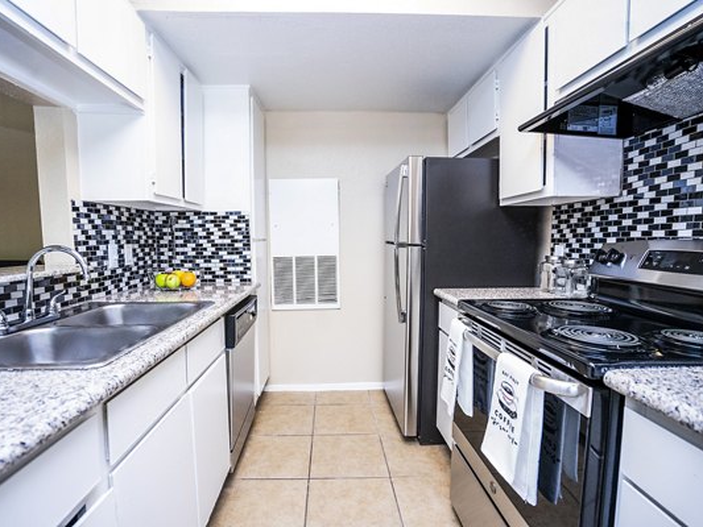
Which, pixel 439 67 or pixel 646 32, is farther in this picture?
pixel 439 67

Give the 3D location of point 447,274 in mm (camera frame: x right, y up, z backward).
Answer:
(539, -63, -1991)

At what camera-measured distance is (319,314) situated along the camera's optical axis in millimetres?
2806

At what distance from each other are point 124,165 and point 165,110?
36 cm

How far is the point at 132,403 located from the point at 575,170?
180 cm

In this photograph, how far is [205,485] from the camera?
4.41ft

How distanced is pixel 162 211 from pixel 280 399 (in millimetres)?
1602

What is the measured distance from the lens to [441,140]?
2816mm

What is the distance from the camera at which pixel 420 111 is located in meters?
2.74

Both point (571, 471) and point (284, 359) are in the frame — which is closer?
point (571, 471)

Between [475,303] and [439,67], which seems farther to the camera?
[439,67]

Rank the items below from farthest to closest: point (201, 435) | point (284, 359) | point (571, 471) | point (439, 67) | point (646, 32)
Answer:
point (284, 359)
point (439, 67)
point (201, 435)
point (646, 32)
point (571, 471)

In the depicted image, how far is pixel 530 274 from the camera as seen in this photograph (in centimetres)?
205

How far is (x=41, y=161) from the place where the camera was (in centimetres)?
149

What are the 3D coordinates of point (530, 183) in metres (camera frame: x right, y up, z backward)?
(0.82, 0.36, -1.63)

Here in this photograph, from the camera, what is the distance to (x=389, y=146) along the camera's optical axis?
278 cm

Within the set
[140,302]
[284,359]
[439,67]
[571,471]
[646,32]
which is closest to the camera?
[571,471]

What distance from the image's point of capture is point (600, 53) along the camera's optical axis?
4.08ft

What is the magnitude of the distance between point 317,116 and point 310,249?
3.41 ft

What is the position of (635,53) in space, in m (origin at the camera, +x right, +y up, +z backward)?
(0.90, 0.67, -1.14)

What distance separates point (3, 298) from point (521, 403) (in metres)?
1.67

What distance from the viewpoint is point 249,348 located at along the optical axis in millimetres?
2102

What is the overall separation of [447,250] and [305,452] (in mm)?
1421
